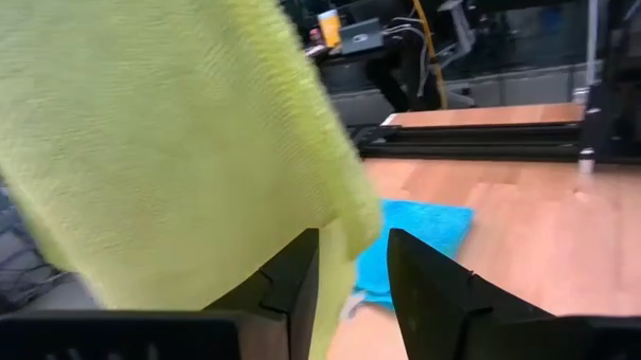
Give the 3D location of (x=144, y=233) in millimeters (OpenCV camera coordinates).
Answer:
(-56, 17, 109)

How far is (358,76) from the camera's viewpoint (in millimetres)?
3446

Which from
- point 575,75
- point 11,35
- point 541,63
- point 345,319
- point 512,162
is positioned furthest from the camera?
point 541,63

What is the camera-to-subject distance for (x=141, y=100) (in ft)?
0.330

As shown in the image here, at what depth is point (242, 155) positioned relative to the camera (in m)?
0.106

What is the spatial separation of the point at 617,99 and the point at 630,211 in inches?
5.20

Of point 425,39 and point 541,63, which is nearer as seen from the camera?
point 425,39

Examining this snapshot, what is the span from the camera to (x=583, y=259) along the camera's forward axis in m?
0.293

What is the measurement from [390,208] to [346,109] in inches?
119.89

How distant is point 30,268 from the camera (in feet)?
8.035

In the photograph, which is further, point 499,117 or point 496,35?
point 496,35

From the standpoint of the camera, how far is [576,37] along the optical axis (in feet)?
8.446

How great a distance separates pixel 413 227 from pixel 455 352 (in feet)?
1.077

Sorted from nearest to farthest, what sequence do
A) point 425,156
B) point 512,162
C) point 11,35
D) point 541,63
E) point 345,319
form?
point 11,35, point 345,319, point 512,162, point 425,156, point 541,63

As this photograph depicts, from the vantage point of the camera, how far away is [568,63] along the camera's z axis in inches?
100.76

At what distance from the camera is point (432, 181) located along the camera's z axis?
467 millimetres

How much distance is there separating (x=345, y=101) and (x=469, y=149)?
126.93 inches

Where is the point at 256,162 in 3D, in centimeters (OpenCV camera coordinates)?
(-2.0, -0.5, 10.7)

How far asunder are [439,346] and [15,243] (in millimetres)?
3309

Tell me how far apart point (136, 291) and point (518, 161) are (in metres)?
0.463

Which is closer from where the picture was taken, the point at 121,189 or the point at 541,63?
the point at 121,189

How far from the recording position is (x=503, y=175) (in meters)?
0.430

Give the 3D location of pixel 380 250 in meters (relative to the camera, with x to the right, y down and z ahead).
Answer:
(0.065, 0.075, 0.364)
